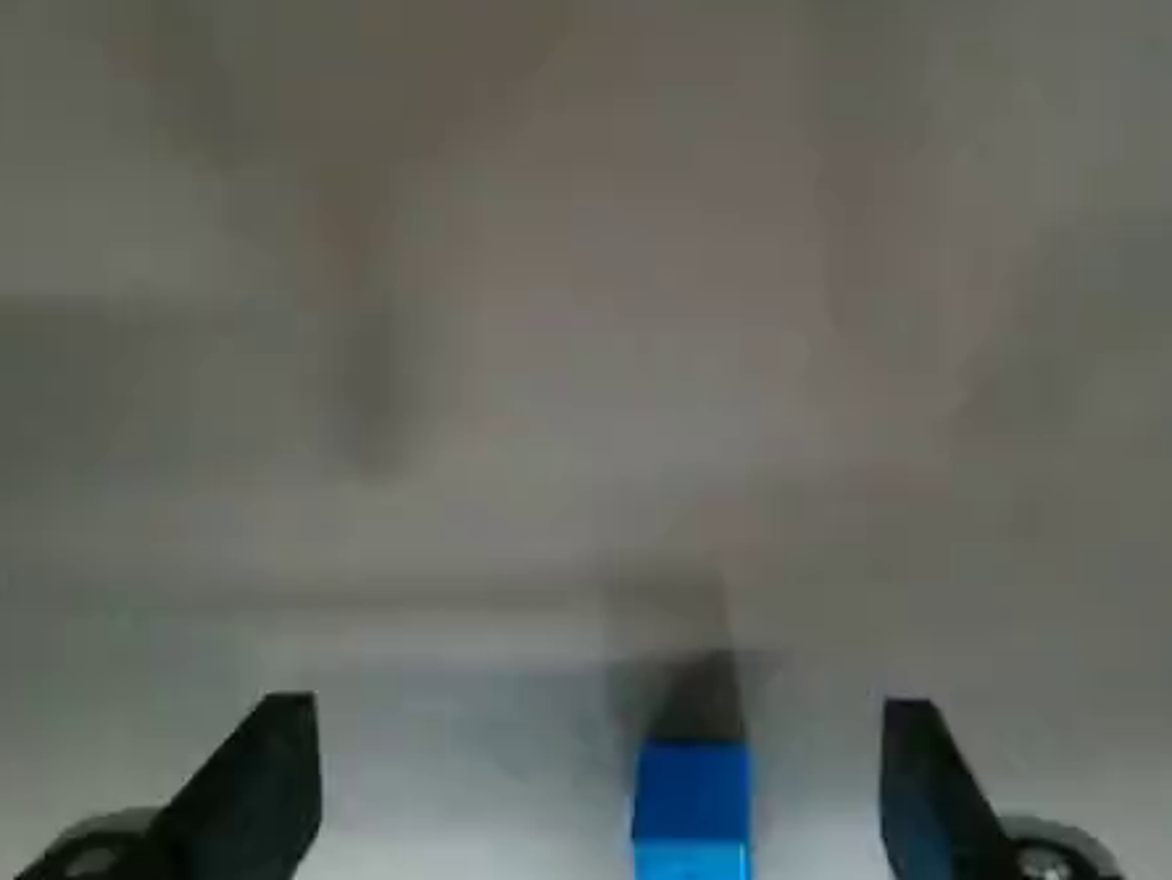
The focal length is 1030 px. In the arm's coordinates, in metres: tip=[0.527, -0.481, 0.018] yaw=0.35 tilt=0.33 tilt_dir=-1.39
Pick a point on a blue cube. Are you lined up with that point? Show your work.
Blue cube: at (693, 862)
Going straight down, the gripper lands at: (618, 648)
Gap right in the image: about 0.013 m
Gap up in the image: about -0.022 m
Image right, in the arm's axes = (cos(yaw), sin(yaw)) = (cos(0.35), sin(0.35)) = (0.939, 0.343)
Image up, in the arm's axes = (-sin(yaw), cos(yaw)) = (-0.343, 0.939)
Move = gap right * image right + gap up * image up = 0.013 * (0.939, 0.343) + (-0.022) * (-0.343, 0.939) = (0.020, -0.016) m
New position = tip + move = (0.527, -0.481) + (0.020, -0.016) = (0.547, -0.497) m
Distance to move = sqrt(0.020^2 + (-0.016)^2) = 0.026 m
Lined up (within 0.02 m)? 0.026 >= 0.02, so no
